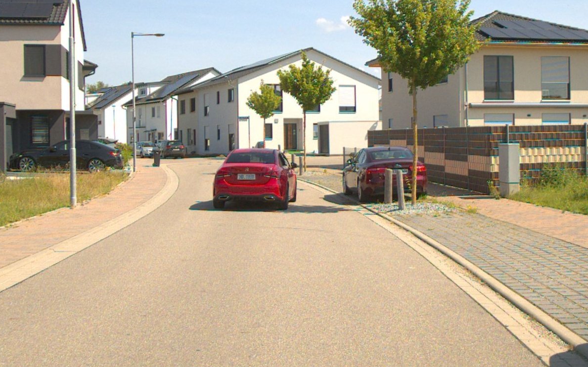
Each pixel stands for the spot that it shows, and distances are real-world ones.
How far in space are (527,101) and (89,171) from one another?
21.8 metres

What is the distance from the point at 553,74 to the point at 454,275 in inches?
1294

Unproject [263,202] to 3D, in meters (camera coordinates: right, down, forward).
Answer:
(-0.71, 0.43, 19.03)

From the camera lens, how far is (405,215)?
56.8ft

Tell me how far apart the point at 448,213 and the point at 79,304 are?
11.0 metres

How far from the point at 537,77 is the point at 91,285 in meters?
34.6

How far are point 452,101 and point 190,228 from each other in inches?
1059

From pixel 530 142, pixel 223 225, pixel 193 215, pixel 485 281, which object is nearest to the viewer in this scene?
pixel 485 281

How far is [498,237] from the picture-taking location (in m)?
12.9

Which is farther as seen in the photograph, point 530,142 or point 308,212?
point 530,142

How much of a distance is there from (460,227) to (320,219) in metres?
3.42

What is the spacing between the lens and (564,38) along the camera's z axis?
1562 inches

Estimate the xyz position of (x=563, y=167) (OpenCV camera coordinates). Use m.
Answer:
(7.58, -0.43, 22.40)

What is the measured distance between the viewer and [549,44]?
39167 mm

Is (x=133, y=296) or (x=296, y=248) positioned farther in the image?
(x=296, y=248)

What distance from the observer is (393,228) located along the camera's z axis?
1523 cm

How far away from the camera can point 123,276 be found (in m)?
9.32

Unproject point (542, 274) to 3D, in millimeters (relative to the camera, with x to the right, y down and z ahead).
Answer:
(2871, 1006, 9243)

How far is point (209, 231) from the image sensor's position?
14269 mm

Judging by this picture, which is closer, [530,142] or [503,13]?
[530,142]

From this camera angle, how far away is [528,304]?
25.4 feet

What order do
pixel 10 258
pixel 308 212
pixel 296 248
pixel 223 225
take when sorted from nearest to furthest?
pixel 10 258
pixel 296 248
pixel 223 225
pixel 308 212

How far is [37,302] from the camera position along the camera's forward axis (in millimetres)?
7743
